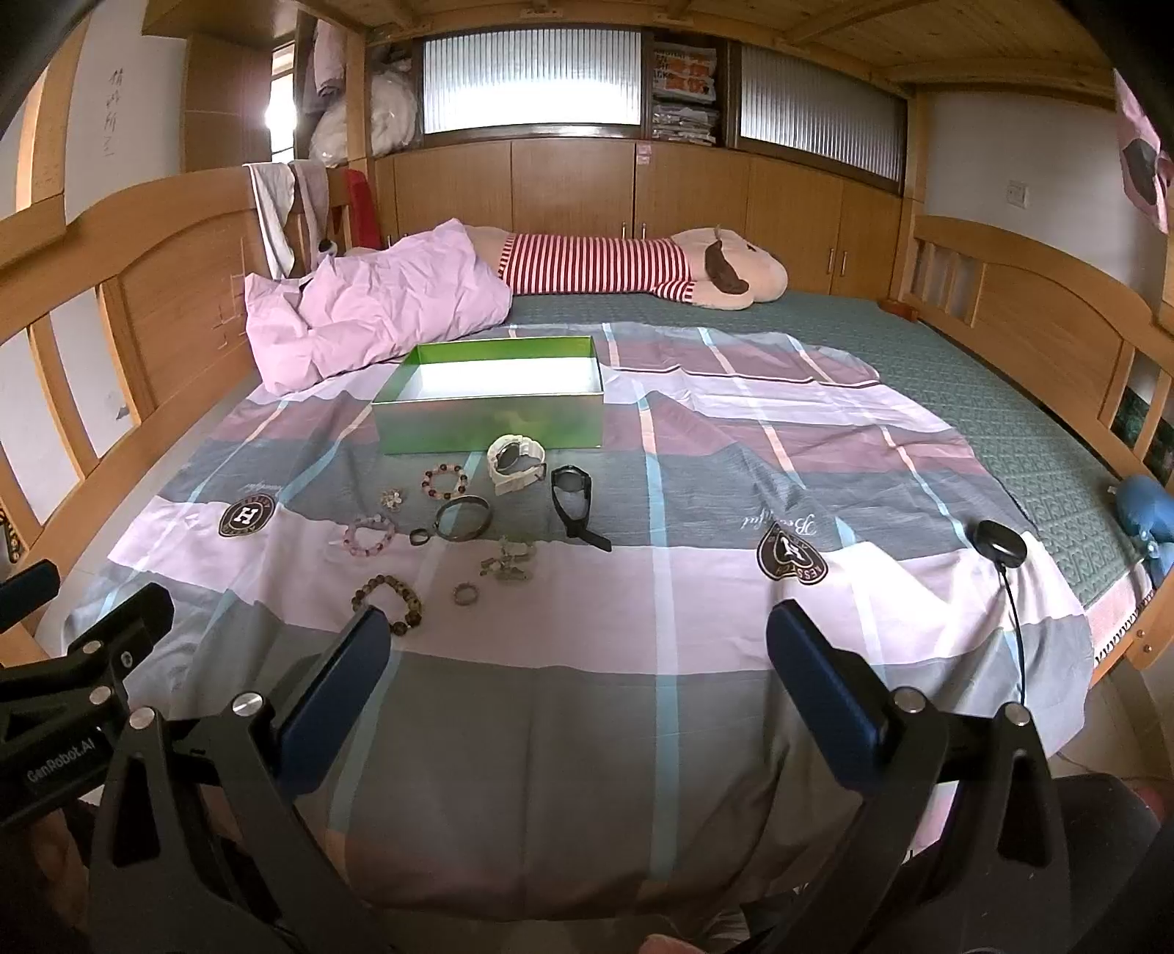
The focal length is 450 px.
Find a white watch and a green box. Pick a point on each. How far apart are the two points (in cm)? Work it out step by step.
White watch: pixel (507, 448), depth ≈ 48.9 cm
Green box: pixel (442, 402), depth ≈ 48.8 cm
Difference across the image ≈ 9.2 cm
Depth difference = 48.9 - 48.8 = 0.1 cm
Total distance = sqrt(difference across the image^2 + depth difference^2) = sqrt(9.2^2 + 0.1^2) = 9.2 cm
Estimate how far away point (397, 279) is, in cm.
78.5
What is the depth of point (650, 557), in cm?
39.5
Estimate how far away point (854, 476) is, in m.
0.49
